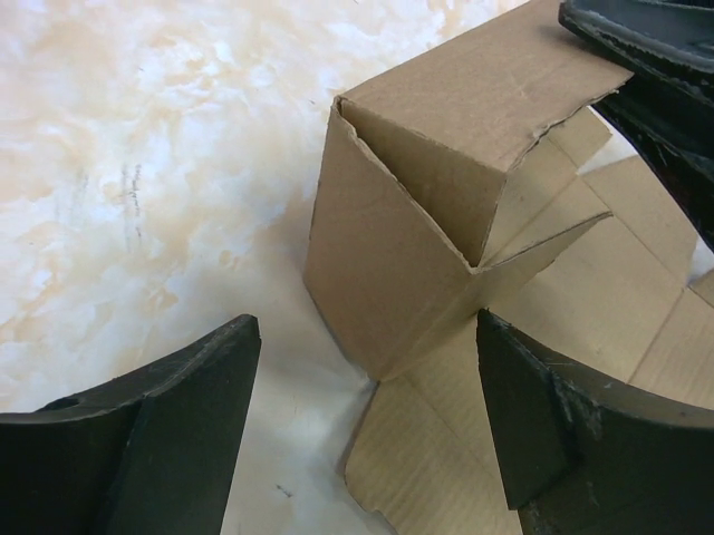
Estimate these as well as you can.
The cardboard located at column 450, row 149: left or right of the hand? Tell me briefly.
Hmm, right.

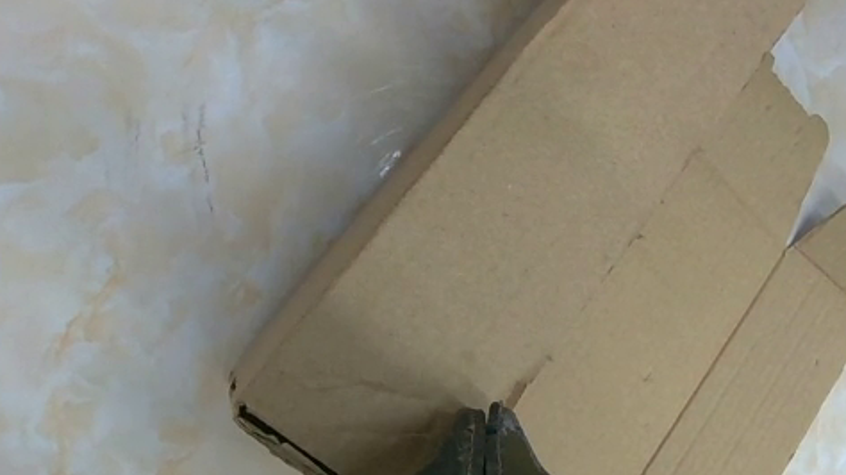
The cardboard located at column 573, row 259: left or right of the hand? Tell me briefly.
Hmm, right.

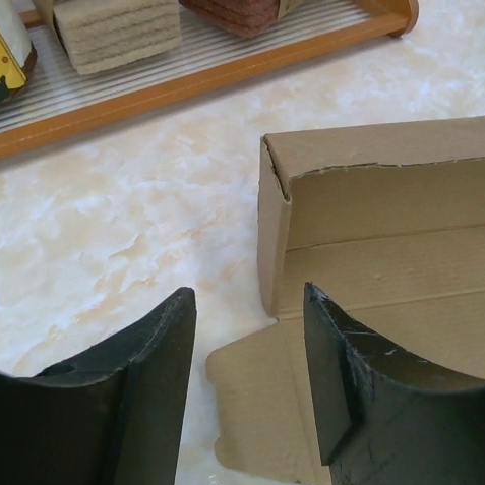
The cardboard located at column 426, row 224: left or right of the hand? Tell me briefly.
Hmm, right.

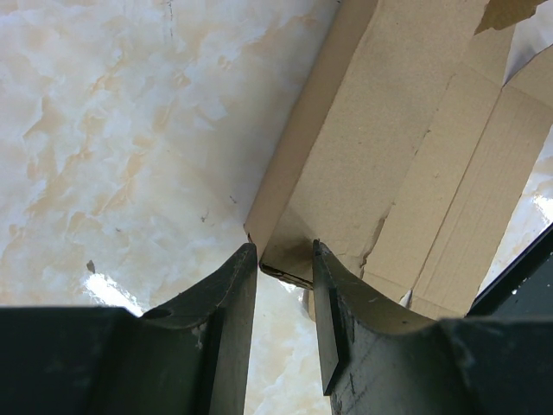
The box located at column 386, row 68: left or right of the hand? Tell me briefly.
Hmm, right.

